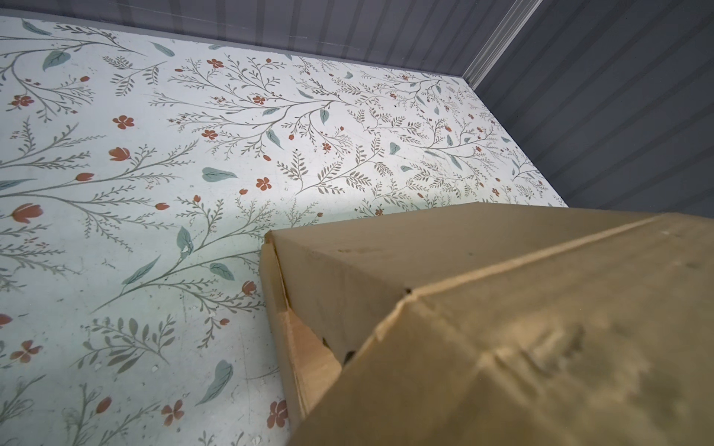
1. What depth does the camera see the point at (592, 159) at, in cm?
About 55.7cm.
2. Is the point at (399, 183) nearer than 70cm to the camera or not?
Yes.
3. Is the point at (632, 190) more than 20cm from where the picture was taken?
Yes.
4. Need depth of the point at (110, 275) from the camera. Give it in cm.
About 18.7cm.
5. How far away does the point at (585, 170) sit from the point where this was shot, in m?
About 0.571m.
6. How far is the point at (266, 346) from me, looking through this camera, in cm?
About 20.4cm.
